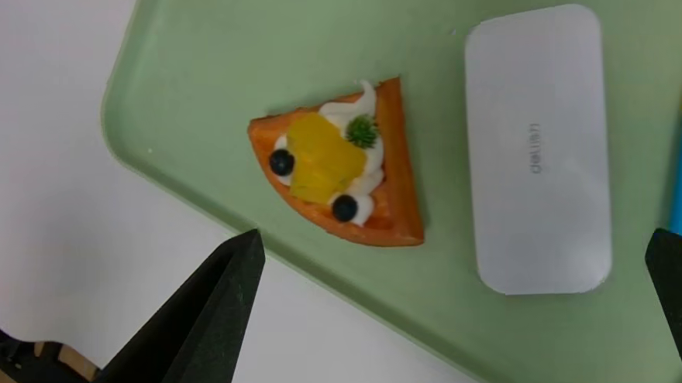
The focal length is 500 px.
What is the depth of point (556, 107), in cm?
22.3
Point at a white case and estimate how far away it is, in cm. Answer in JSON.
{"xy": [539, 154], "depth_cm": 22.6}
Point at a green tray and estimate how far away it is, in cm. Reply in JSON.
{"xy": [242, 52], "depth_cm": 30.3}
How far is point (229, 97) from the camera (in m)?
0.307
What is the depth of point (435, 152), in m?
0.272
